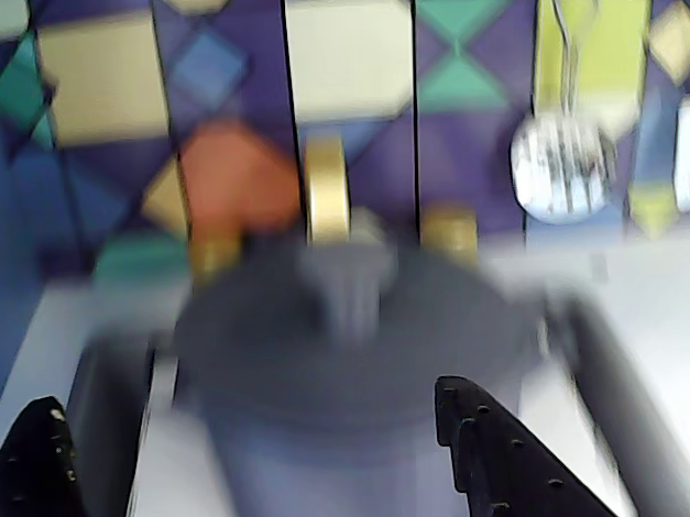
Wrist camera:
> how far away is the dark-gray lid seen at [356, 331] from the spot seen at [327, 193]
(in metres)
About 0.089 m.
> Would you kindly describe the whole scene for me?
A blurry gray container with a dark lid and a knob on top sits on a white surface, with dark gripper parts visible at the lower edges. Behind it is a colorful wall with geometric shapes in purple, green, cream, orange and yellow. Some gold-colored objects and a shiny silver one can also be seen near the wall.
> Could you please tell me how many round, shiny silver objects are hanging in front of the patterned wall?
There is one round, shiny silver object hanging there.
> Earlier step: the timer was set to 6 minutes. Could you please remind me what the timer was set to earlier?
6 minutes
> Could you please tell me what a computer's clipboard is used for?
It temporarily holds copied or cut content so that it can be pasted elsewhere.
